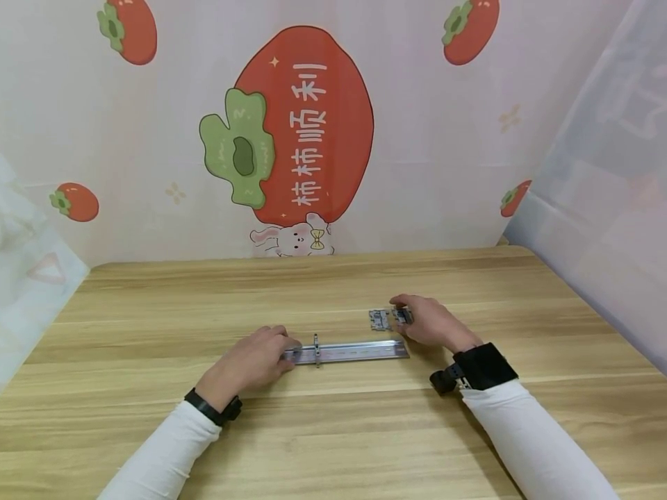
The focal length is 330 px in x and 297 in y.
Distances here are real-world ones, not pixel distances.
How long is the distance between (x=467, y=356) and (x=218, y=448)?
13.67 inches

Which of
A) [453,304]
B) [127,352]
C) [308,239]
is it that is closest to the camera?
[127,352]

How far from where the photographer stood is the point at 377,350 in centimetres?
55.0

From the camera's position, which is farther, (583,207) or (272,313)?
(583,207)

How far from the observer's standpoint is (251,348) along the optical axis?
1.427 ft

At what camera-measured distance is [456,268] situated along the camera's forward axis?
749mm

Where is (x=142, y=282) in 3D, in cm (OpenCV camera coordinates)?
(-40.3, 7.6, 64.9)

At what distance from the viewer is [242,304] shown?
2.044 ft

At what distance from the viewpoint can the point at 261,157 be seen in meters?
0.561

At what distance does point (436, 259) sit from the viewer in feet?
2.519

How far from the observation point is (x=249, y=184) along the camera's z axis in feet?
1.961

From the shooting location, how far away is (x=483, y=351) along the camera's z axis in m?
0.441

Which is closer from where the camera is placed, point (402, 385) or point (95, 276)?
point (402, 385)

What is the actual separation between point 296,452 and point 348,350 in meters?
0.180

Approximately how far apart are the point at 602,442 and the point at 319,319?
0.419m

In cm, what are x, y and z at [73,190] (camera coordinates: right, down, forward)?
(-45.4, -11.6, 52.7)

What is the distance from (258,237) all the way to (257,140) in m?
0.238

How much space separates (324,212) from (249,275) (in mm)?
219

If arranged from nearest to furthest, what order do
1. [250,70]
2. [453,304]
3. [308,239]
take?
[250,70], [453,304], [308,239]

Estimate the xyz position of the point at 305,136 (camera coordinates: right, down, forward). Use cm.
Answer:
(-5.2, -22.6, 58.5)

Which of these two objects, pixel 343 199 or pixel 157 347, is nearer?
pixel 157 347

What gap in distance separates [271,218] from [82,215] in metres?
0.357

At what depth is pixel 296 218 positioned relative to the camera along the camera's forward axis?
703mm
